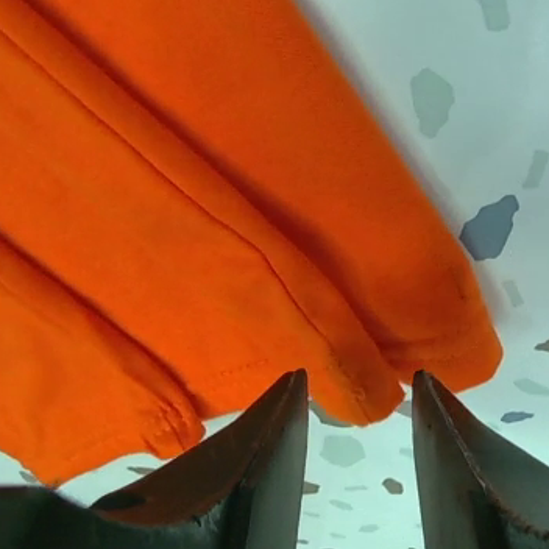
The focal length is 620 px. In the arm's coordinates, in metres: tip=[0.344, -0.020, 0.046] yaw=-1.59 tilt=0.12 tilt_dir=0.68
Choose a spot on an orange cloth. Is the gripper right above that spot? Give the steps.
Orange cloth: pixel (123, 108)
Where the gripper would land: (364, 322)
Offset right in the picture: about -0.053 m
Offset up in the picture: about 0.055 m
Picture right, in the arm's axes = (cos(yaw), sin(yaw)) = (cos(-1.59), sin(-1.59)) = (-0.019, -1.000)
Picture up, in the arm's axes = (-sin(yaw), cos(yaw)) = (1.000, -0.019)
Move = offset right * picture right + offset up * picture up = -0.053 * (-0.019, -1.000) + 0.055 * (1.000, -0.019) = (0.056, 0.052) m
New position = tip + move = (0.344, -0.020) + (0.056, 0.052) = (0.400, 0.032) m
Distance to move = sqrt(0.056^2 + 0.052^2) = 0.076 m
Lined up (within 0.02 m)? 0.076 >= 0.02, so no
